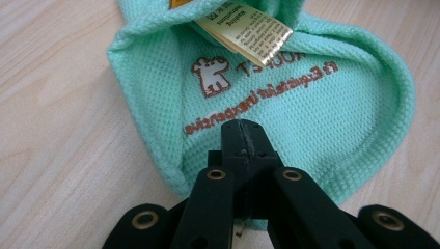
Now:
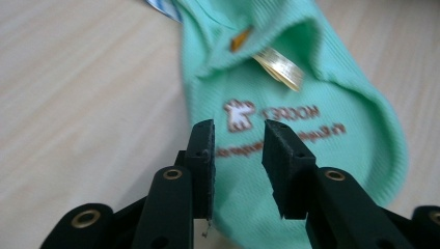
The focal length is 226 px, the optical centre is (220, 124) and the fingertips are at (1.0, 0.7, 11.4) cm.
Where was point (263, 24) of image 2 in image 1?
out of view
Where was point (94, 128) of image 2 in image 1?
[65, 73]
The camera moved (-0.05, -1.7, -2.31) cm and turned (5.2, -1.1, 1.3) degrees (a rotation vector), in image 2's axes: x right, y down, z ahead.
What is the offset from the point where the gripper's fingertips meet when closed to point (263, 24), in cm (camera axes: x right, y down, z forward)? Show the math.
Match in image 1: out of view, so can't triangulate
Depth by eye: about 16.1 cm
Right of the camera = (x - centre x) * depth / focal length = (263 - 220) * 16.1 / 226 = 3.1 cm
Down from the camera = (y - centre y) * depth / focal length = (24 - 124) * 16.1 / 226 = -7.1 cm
From the fingertips = (right, down, depth) - fingertips = (3.1, -7.1, 16.1) - (1.0, 0.7, 11.4) = (2.1, -7.8, 4.7) cm
Between the fingers? no
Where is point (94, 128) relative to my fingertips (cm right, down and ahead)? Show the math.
Match in image 1: (65, 73)
Lens distortion: small
Without the rotation = (65, 73) rotated by (-5.2, 1.1, -1.3) degrees = (73, 98)
Parallax in y = 98 - 128 = -30 px
Pixels from centre = 98 - 124 = -26 px
Depth = (focal length * move down - pixels from centre * move ahead) / parallax = (226 * (-1.7) - (-26) * (-2.31)) / (-30) = (-384.2 - 60.06) / (-30) = -444.26 / (-30) = 14.8 cm
Right of the camera = (x - centre x) * depth / focal length = (94 - 220) * 14.8 / 226 = -8.3 cm
Down from the camera = (y - centre y) * depth / focal length = (128 - 124) * 14.8 / 226 = 0.3 cm
From the fingertips = (right, down, depth) - fingertips = (-8.3, 0.3, 14.8) - (1.0, 0.7, 11.4) = (-9.3, -0.4, 3.4) cm
Between the fingers? no
